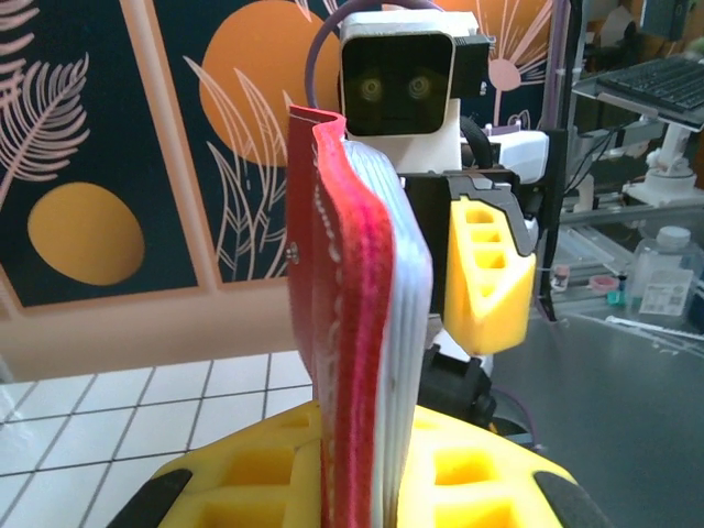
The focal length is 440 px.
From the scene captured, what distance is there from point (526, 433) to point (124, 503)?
506 millimetres

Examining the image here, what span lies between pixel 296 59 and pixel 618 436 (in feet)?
2.183

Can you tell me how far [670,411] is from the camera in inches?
22.60

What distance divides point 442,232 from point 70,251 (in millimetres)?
727

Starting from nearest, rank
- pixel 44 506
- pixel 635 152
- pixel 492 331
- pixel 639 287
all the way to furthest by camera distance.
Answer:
1. pixel 492 331
2. pixel 44 506
3. pixel 639 287
4. pixel 635 152

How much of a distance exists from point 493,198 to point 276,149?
0.549 m

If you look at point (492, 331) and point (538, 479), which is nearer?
point (538, 479)

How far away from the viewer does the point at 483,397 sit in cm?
46.1

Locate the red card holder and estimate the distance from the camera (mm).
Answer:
(352, 330), 51 mm

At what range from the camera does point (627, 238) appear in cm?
108.2

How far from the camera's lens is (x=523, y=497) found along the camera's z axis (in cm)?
5.8

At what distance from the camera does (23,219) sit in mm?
689

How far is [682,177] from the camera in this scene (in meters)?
1.125

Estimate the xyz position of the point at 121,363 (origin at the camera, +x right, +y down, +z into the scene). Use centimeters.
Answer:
(-43.1, 18.3, 81.6)

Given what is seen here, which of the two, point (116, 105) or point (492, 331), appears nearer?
point (492, 331)

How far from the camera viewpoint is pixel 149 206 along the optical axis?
698mm

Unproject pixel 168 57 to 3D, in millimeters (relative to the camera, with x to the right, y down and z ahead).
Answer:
(-254, -293, 606)

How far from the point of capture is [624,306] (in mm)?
777
